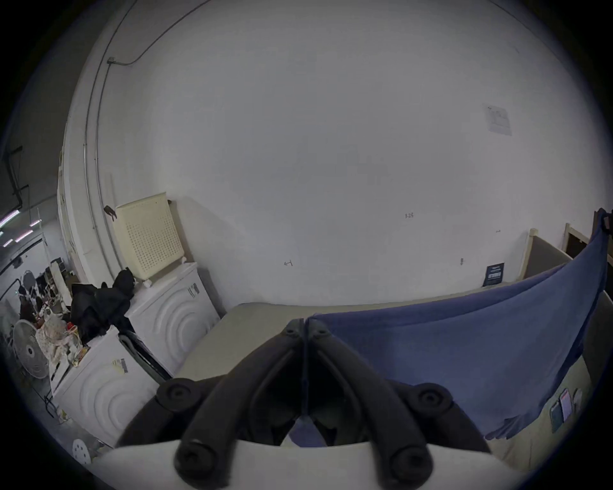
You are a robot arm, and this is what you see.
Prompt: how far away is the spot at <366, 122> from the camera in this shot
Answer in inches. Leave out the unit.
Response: 26

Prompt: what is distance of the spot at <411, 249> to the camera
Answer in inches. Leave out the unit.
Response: 32

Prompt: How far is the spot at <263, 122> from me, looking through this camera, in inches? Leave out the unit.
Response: 29

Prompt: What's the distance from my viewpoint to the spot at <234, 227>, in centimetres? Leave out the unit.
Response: 98

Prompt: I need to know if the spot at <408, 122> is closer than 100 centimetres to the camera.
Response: Yep

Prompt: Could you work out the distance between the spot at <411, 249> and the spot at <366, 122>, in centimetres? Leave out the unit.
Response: 64

